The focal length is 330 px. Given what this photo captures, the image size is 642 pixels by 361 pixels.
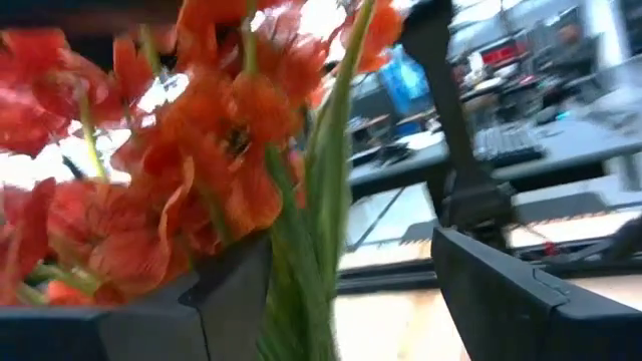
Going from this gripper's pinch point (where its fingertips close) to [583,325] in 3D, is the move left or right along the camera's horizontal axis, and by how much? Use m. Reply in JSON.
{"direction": "right", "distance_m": 0.032}

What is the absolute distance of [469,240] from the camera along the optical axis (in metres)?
0.094

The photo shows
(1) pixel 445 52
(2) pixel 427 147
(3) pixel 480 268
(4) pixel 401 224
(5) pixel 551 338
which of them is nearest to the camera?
(5) pixel 551 338

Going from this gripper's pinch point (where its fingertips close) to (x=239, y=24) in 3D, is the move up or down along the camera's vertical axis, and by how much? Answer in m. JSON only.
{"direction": "up", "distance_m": 0.066}

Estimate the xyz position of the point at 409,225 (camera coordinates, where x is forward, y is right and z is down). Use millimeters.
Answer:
(3160, 835, 404)

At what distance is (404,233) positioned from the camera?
3019 millimetres

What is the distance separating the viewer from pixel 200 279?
6.9cm

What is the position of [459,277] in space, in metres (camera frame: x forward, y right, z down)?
(0.088, 0.037, 0.025)

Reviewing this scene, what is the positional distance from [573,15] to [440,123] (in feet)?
14.754

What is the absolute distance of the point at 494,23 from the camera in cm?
363.7

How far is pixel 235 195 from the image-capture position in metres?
0.094

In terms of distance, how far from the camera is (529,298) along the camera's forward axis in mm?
63

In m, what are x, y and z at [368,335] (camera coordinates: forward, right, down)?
(0.476, 0.066, 0.223)

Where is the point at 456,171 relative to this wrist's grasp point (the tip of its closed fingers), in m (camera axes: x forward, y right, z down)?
(0.348, 0.177, -0.035)

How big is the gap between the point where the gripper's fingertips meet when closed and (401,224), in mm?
3276

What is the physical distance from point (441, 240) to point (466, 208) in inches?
15.45

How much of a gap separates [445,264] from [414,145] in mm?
970

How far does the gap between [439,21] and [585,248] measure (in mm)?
361

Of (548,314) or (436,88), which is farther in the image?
(436,88)

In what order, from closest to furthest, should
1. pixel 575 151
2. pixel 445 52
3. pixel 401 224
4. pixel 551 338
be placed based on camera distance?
pixel 551 338 → pixel 445 52 → pixel 575 151 → pixel 401 224

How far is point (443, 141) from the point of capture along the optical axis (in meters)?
0.452

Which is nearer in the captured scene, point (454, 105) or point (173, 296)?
point (173, 296)

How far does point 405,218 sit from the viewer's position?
3376mm

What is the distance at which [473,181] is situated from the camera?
450mm

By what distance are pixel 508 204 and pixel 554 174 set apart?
0.369 metres

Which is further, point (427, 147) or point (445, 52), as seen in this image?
point (427, 147)

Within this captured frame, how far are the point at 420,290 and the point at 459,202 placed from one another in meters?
0.173
